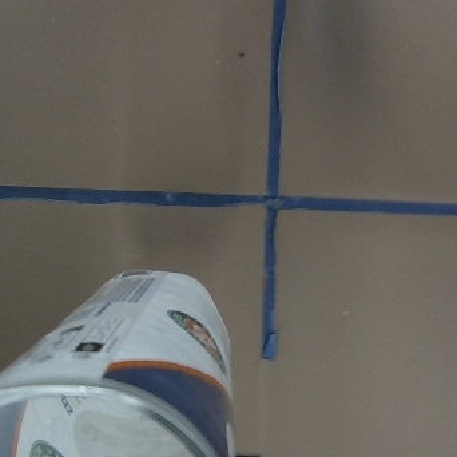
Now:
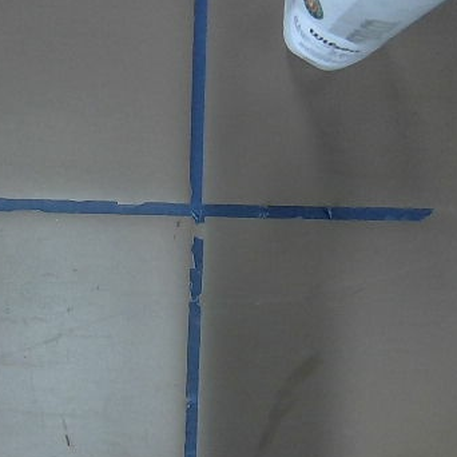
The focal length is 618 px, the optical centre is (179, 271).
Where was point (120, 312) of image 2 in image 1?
out of view
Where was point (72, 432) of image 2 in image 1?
out of view
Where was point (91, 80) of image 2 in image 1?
out of view
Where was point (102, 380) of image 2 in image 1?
out of view
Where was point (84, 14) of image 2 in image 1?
out of view
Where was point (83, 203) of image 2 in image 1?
out of view
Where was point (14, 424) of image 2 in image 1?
out of view
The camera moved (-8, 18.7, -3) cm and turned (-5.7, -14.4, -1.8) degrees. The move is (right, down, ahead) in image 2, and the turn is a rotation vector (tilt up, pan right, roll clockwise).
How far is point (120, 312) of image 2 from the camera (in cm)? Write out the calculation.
Same point in image 1: out of view, so can't triangulate
Estimated depth ~ 50.0 cm
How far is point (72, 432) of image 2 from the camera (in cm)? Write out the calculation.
Same point in image 1: out of view, so can't triangulate
Estimated depth ~ 51.6 cm
